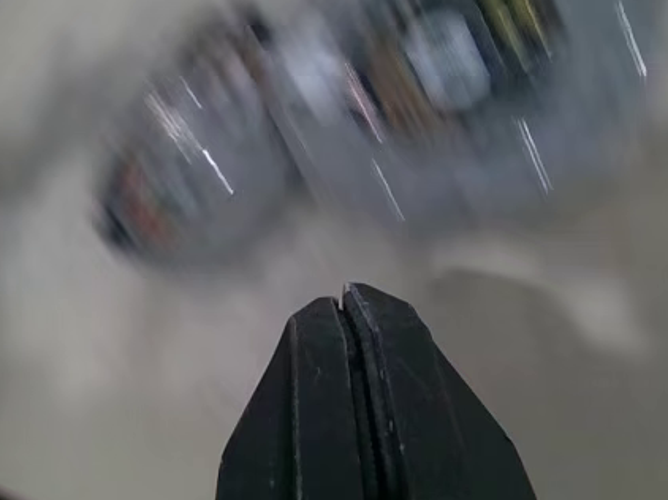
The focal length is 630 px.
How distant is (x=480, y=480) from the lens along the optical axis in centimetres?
6.2

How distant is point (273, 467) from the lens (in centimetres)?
6.3

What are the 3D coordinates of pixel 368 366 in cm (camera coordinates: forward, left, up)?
(7.5, -0.4, -1.4)

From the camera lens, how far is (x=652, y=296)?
0.106 m

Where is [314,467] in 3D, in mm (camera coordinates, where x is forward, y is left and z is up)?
(61, 2, -21)

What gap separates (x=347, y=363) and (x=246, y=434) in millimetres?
15

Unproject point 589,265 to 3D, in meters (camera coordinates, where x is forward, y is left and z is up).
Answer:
(0.111, -0.044, -0.003)

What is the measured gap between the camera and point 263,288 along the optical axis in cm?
16.0

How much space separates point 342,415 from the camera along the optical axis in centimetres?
6.7

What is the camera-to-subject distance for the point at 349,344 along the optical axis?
80 mm

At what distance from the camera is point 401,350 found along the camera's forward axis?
76 millimetres

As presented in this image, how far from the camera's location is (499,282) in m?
0.118

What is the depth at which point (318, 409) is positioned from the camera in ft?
0.220
